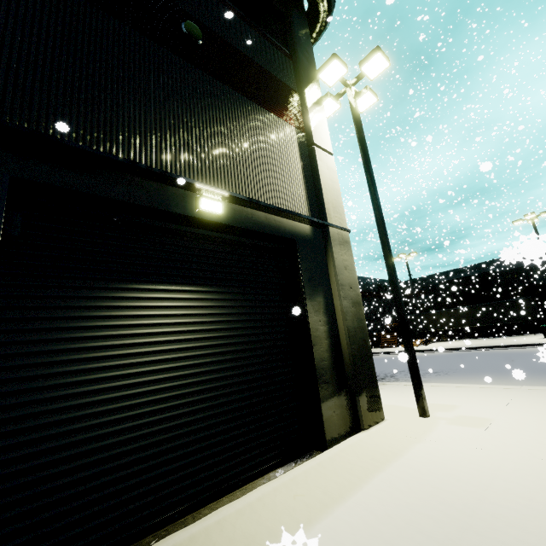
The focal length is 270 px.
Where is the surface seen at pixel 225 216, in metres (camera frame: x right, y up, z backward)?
(-0.91, 1.09, -5.26)

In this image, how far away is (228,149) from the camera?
5777mm

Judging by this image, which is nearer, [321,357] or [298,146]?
[321,357]

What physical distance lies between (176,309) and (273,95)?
6397mm

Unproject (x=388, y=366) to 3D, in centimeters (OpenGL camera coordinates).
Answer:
(764, -617, -1803)

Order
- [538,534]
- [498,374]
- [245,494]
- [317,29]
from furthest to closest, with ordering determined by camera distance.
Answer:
[498,374], [317,29], [245,494], [538,534]

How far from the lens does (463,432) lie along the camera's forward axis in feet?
17.1

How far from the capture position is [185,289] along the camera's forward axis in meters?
4.70

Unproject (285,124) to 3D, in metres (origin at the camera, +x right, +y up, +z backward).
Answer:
(0.34, 4.04, -7.45)

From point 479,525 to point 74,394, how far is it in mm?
4770

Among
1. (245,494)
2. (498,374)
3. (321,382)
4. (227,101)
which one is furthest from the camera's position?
(498,374)

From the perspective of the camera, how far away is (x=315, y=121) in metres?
8.16

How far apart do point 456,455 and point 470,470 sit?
52cm

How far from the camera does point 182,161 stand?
4.95 meters

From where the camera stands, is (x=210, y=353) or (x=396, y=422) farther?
(x=396, y=422)

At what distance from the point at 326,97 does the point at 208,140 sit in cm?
569

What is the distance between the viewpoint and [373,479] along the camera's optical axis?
392 centimetres

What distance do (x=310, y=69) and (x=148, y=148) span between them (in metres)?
7.02

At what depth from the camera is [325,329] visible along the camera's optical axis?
6301 mm

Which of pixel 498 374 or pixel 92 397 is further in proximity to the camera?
pixel 498 374

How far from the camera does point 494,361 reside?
49.4 feet

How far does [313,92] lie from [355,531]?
10.2 metres

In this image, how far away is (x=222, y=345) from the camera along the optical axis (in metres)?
4.88
